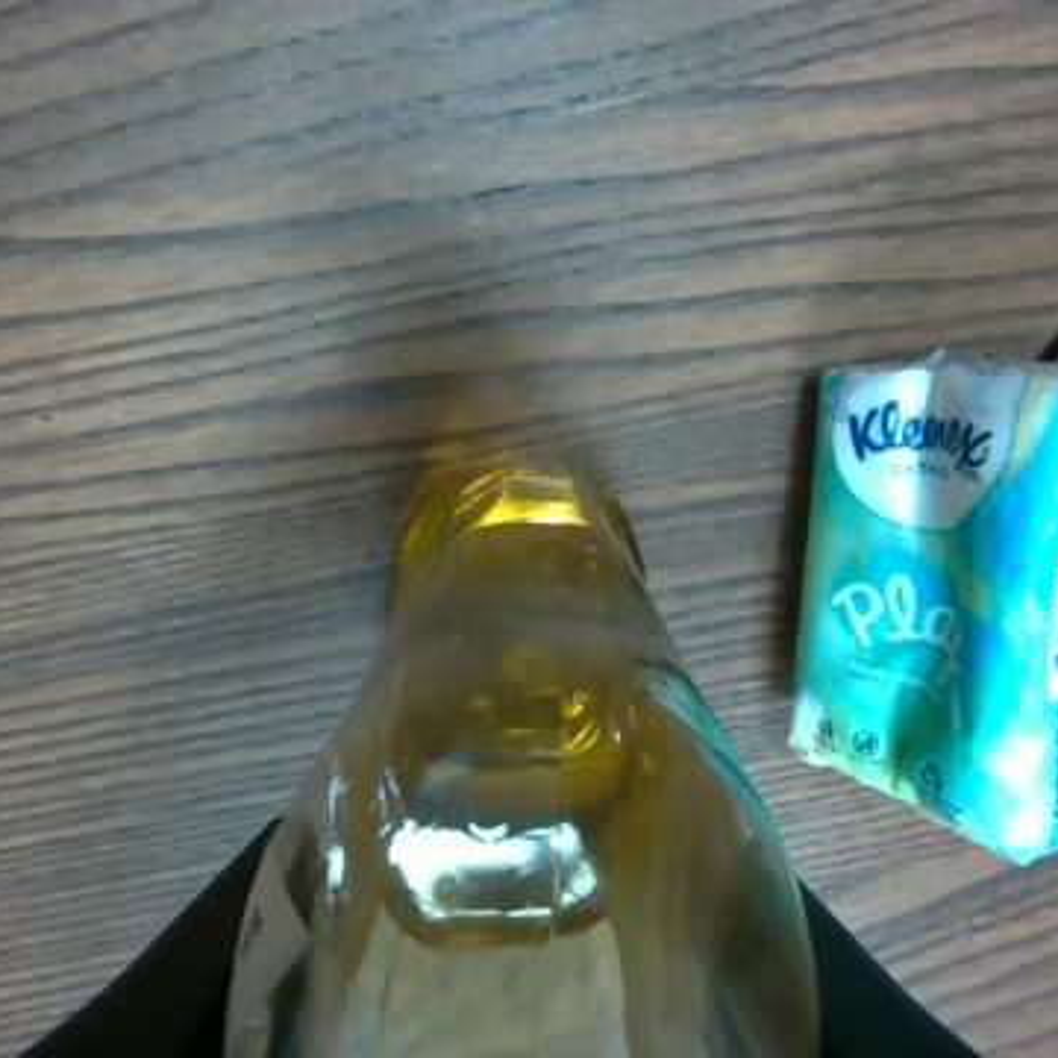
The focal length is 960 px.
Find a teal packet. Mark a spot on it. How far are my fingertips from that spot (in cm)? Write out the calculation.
Where the fingertips would meet: at (495, 869), depth ≈ 9.5 cm
Teal packet: at (994, 459), depth ≈ 14.2 cm
Ahead = object depth - fingertip depth = 14.2 - 9.5 = 4.7 cm
Right of the fingertips ≈ 7.4 cm
Down from the fingertips ≈ -4.4 cm
Distance = sqrt(ahead^2 + right^2 + down^2) = sqrt(4.7^2 + 7.4^2 + (-4.4)^2) = 9.8 cm
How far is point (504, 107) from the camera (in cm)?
16.5
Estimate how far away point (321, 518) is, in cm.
18.0
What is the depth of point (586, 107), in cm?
16.6
